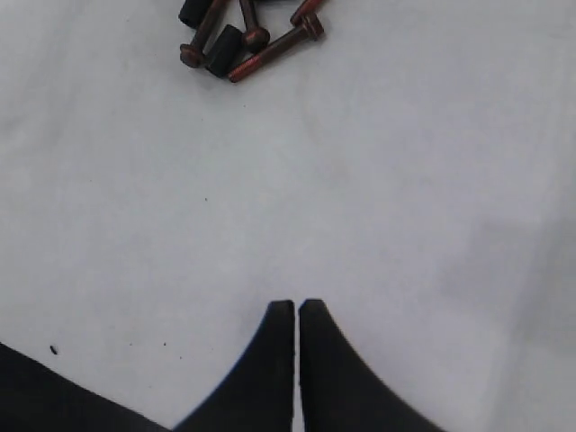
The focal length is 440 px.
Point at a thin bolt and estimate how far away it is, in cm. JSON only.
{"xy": [310, 29], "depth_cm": 29.4}
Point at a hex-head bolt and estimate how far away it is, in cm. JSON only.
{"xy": [256, 36], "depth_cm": 29.8}
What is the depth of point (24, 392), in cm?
30.2
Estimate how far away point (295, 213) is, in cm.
28.0
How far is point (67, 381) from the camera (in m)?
0.30
